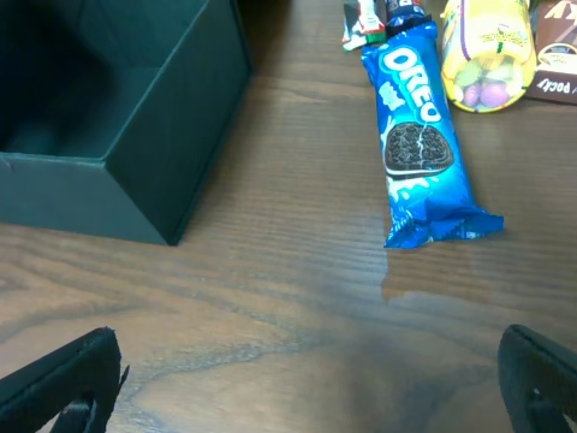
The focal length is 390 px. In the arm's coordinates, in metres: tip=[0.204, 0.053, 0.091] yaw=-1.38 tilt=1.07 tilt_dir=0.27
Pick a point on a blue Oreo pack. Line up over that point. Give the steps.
Blue Oreo pack: at (439, 214)
Going straight down, the gripper lands at: (335, 423)
Offset right in the image ≈ 0.059 m
Offset up in the image ≈ 0.088 m
Image right, in the arm's axes = (cos(yaw), sin(yaw)) = (cos(-1.38), sin(-1.38)) = (0.190, -0.982)
Image up, in the arm's axes = (-sin(yaw), cos(yaw)) = (0.982, 0.190)
Move = offset right × image right + offset up × image up = 0.059 × (0.190, -0.982) + 0.088 × (0.982, 0.190) = (0.098, -0.041) m
New position = tip + move = (0.204, 0.053) + (0.098, -0.041) = (0.302, 0.012) m
Length of the move = √(0.098² + (-0.041)²) = 0.106 m
Lined up already (within 0.02 m)? 0.106 ≥ 0.02, so no
